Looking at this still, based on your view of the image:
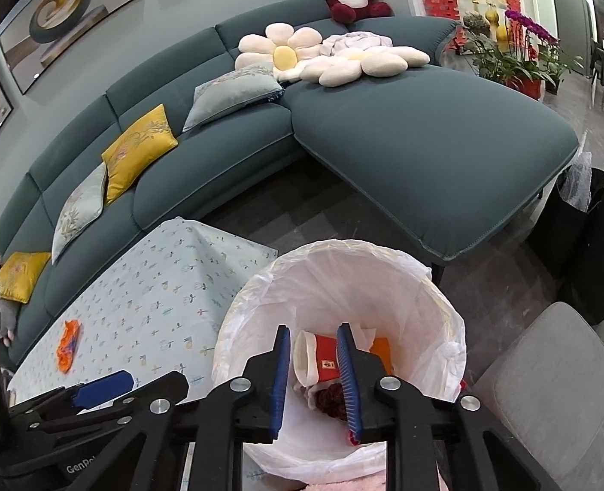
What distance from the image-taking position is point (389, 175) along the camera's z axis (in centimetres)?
51.9

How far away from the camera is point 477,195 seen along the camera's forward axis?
40.6 cm

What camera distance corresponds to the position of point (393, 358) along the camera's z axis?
37.2 centimetres

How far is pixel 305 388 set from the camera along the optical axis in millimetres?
378

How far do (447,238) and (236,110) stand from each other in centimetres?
92.2

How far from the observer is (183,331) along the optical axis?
33.2cm

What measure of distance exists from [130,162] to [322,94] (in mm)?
824

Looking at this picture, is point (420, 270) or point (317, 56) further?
point (317, 56)

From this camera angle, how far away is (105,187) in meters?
1.024

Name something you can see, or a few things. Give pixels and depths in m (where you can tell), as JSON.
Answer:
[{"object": "white liner", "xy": [353, 271], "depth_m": 0.331}, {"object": "orange wrapper", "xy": [69, 344]}, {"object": "flowered tablecloth", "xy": [160, 288], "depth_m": 0.408}, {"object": "grey stool", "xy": [546, 388]}, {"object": "dark green sofa", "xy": [417, 150], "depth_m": 0.487}]

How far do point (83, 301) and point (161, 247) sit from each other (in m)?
0.299

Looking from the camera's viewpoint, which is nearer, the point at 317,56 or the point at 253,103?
the point at 253,103

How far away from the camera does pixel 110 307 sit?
1.419 feet

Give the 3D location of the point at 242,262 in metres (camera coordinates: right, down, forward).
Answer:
(-0.132, 0.037, 0.584)

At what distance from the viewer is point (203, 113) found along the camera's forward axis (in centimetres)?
93.7

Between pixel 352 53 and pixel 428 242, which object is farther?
pixel 352 53

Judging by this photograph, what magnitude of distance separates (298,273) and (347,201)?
770 millimetres

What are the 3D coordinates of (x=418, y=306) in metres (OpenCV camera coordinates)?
(0.132, 0.067, 0.276)
